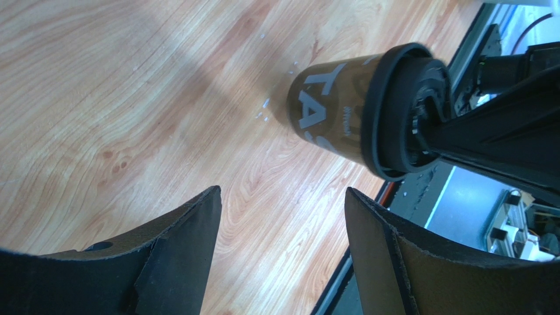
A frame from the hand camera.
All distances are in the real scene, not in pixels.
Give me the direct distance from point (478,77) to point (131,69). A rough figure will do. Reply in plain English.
Roughly 523 millimetres in a straight line.
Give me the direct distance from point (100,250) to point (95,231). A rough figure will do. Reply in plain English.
Roughly 141 millimetres in a straight line.
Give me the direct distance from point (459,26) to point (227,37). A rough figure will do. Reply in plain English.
Roughly 406 millimetres in a straight line.
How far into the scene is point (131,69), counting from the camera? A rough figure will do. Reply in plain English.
I'd estimate 179 millimetres.
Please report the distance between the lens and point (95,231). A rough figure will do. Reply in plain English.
Approximately 183 millimetres.
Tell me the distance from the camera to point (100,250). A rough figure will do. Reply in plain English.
The depth is 68 millimetres.
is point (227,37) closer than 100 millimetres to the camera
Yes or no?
No
